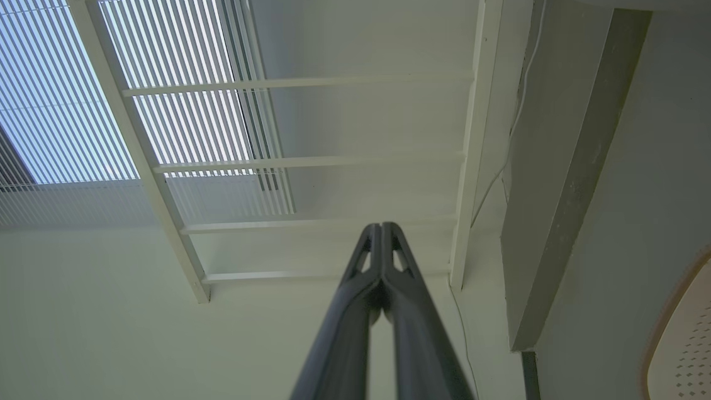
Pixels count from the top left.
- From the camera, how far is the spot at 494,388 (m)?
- 0.917 metres
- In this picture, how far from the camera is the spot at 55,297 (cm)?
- 112.9 centimetres
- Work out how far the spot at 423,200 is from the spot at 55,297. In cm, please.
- 138.3 centimetres
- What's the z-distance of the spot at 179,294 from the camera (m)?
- 1.092 metres
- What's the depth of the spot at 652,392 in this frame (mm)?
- 362 millimetres
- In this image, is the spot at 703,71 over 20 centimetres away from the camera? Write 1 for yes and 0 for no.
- 1
